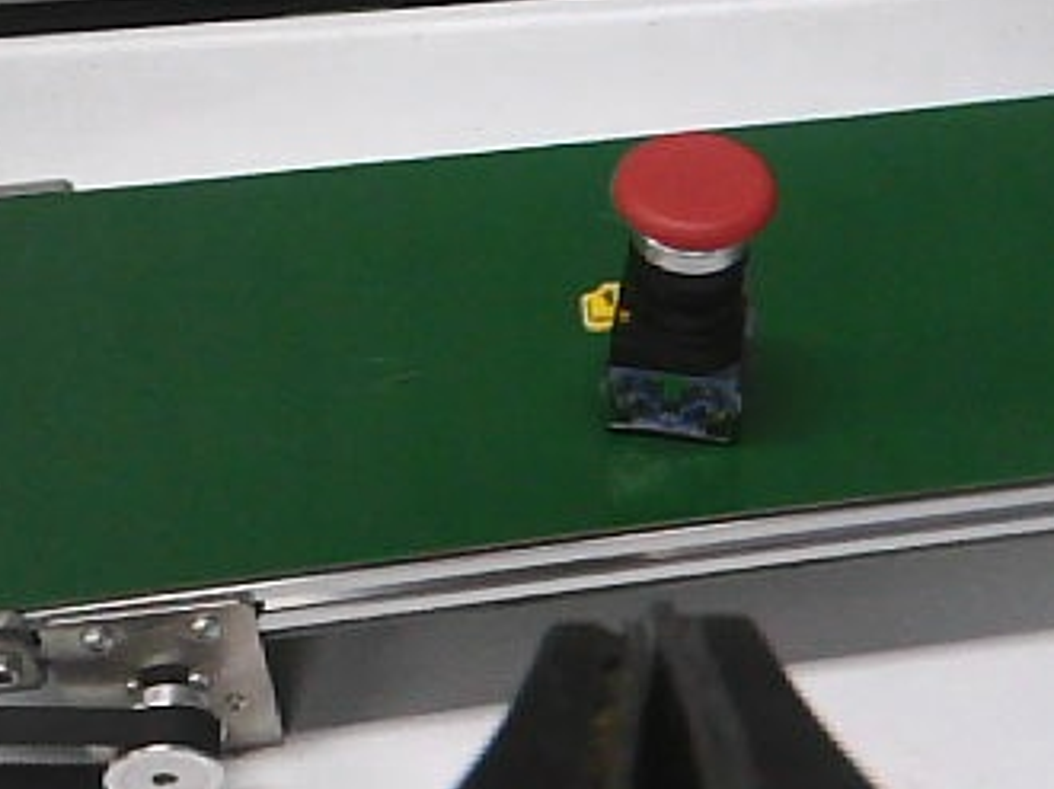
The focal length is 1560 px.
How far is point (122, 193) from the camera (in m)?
0.463
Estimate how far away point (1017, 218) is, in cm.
45.6
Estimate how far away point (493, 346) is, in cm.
42.2
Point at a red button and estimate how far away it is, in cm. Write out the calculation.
Location: (691, 193)
Opposite edges: (614, 193), (774, 193)
Size in the image = 774 − 614 = 160 px
True size ≈ 3.6 cm
Depth = focal length × true size / size in the image = 1560 × 3.6 / 160 = 35.1 cm
